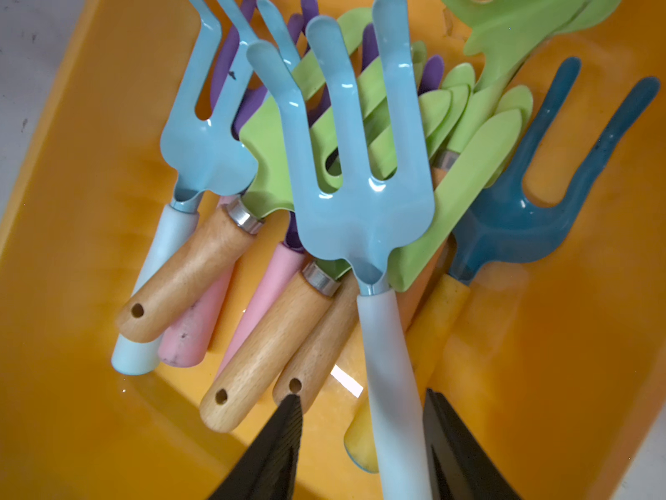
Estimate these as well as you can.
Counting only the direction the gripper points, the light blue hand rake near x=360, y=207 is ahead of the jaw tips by 6.4cm.
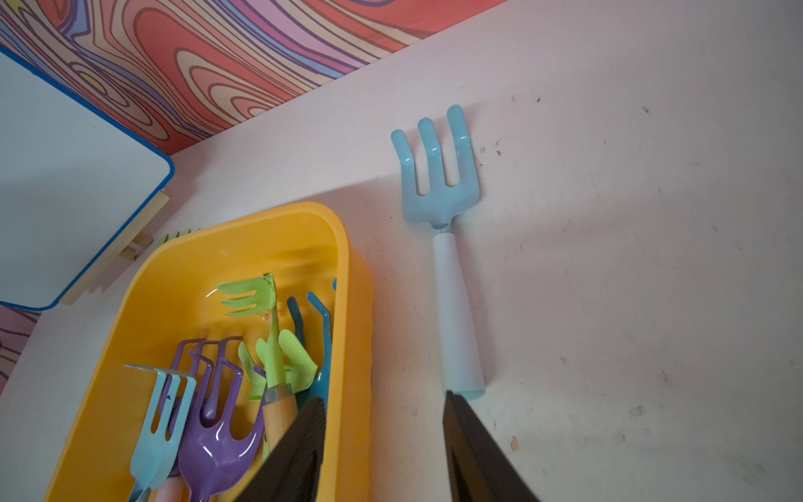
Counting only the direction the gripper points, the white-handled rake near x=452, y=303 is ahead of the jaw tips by 9.1cm.
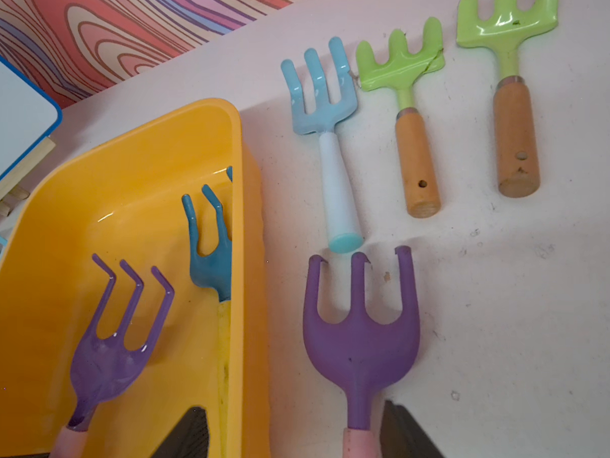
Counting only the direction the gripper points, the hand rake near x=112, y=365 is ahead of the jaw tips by 11.7cm.
